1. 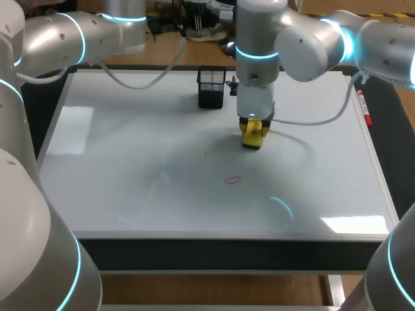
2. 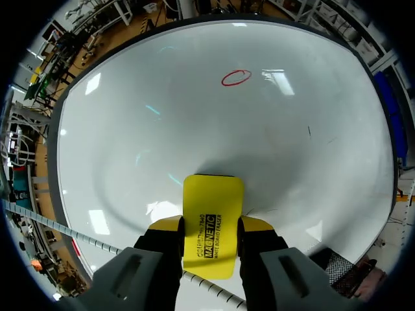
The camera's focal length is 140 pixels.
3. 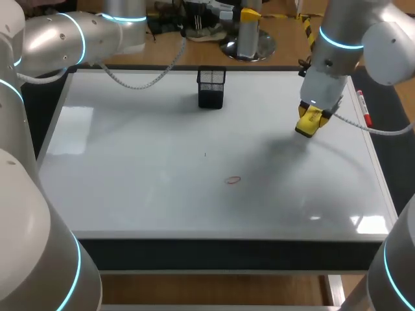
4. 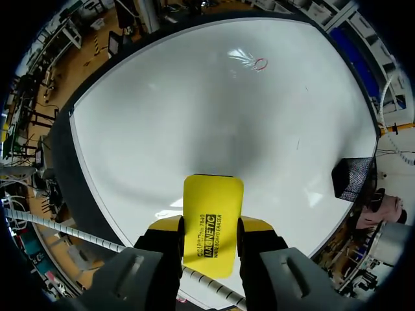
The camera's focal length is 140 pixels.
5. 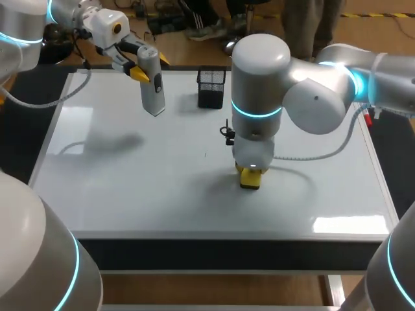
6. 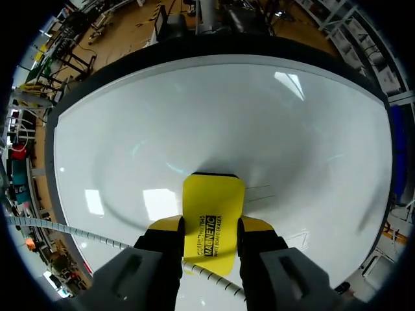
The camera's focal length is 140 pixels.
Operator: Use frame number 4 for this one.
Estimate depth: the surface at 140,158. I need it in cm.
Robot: Approximately 17.8 cm.
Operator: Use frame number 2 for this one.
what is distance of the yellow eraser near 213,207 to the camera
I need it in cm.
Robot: Maybe 9.5 cm.
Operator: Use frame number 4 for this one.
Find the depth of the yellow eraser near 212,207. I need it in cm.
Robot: The camera is 9.5 cm from the yellow eraser near 212,207.
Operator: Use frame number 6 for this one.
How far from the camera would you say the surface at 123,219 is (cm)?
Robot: About 13.6 cm from the camera.
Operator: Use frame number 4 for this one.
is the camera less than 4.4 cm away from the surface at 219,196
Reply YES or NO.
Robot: NO
